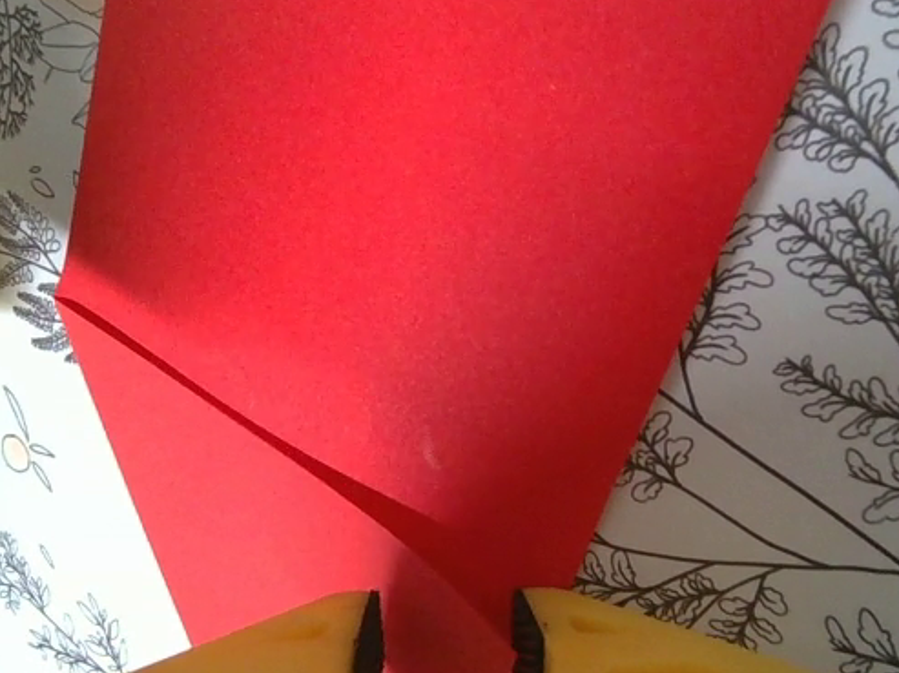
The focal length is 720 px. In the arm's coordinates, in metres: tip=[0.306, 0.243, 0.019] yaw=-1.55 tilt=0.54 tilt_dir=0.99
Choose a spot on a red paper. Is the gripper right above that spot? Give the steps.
Red paper: at (420, 168)
Going straight down, the gripper lands at: (468, 601)
Gap right in the picture ≈ -0.006 m
Gap up in the picture ≈ 0.059 m
Picture right, in the arm's axes = (cos(yaw), sin(yaw)) = (cos(-1.55), sin(-1.55)) = (0.021, -1.000)
Picture up, in the arm's axes = (-sin(yaw), cos(yaw)) = (1.000, 0.021)
Move = gap right × picture right + gap up × picture up = -0.006 × (0.021, -1.000) + 0.059 × (1.000, 0.021) = (0.059, 0.007) m
Target = tip + move = (0.306, 0.243) + (0.059, 0.007) = (0.365, 0.250) m
Distance to move = √(0.059² + 0.007²) = 0.059 m
Lined up (within 0.02 m)? 0.059 ≥ 0.02, so no
